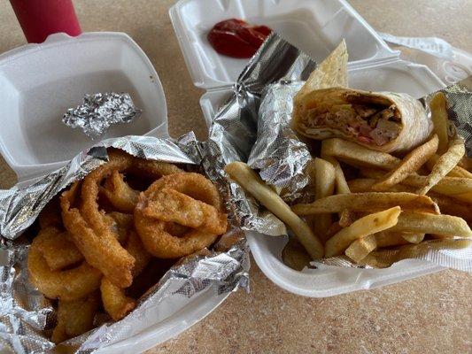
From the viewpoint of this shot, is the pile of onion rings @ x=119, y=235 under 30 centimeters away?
no
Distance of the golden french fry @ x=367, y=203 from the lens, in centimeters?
44.7 centimeters
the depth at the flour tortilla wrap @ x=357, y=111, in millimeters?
486 millimeters
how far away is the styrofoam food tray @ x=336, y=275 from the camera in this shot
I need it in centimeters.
45.3 centimeters
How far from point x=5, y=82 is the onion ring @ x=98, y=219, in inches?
9.1 inches
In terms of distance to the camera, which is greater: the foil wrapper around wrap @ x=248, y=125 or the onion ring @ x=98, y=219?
the foil wrapper around wrap
